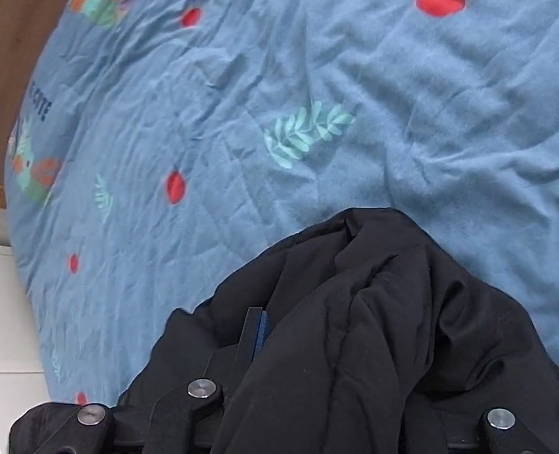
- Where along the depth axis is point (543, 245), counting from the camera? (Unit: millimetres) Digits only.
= 173
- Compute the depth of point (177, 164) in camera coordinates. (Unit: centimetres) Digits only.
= 44
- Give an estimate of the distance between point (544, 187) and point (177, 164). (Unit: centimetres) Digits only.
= 40
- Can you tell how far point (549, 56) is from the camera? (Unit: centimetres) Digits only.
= 17
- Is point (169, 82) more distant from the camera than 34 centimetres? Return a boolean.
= True
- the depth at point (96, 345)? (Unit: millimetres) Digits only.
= 563
